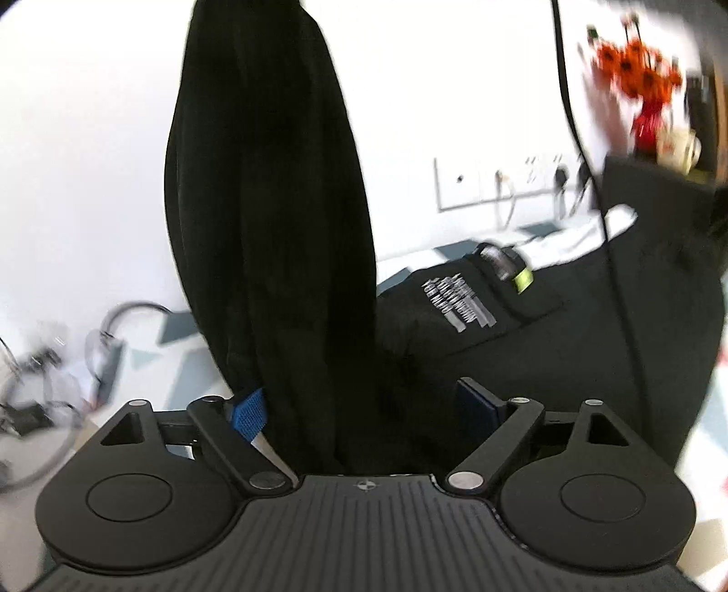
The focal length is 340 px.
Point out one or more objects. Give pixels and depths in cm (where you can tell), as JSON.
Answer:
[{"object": "black garment", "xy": [273, 205]}, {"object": "mug", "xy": [680, 146]}, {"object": "yellow-green tag", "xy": [522, 279], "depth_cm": 34.2}]

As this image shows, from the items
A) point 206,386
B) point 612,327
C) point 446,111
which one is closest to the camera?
point 612,327

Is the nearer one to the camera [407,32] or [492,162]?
[407,32]

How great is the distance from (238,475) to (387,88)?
1.746 ft

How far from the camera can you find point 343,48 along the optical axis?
1.314 ft

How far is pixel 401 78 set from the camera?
17.39 inches

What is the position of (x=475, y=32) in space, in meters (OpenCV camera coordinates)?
(0.188, -0.460, 0.418)

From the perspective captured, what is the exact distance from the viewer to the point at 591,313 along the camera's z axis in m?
0.311

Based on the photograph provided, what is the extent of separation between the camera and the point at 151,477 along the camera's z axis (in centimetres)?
5.3

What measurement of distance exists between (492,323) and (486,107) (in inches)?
16.07

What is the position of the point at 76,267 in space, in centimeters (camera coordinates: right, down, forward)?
(-46.7, -5.6, 39.9)

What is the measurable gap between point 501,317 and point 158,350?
18.07 inches

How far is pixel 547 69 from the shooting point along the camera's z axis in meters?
0.470

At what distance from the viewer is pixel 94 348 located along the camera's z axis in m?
0.425

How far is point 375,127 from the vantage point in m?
0.471

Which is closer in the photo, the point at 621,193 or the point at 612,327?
the point at 612,327

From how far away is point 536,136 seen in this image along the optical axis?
532mm

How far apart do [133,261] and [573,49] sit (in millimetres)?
923
